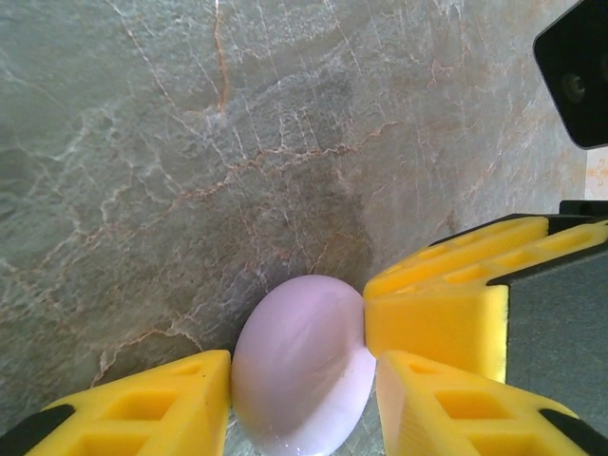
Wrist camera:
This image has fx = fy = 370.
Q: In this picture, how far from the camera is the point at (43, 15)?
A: Roughly 6.4 cm from the viewpoint.
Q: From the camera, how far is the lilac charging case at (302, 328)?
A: The depth is 9.2 cm.
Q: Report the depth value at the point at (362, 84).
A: 12.7 cm, roughly.
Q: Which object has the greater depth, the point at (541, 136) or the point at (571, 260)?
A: The point at (541, 136) sits farther back.
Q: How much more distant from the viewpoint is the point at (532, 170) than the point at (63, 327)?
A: 20.7 cm farther.
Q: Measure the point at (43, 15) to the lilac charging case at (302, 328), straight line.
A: It comes to 8.1 cm.
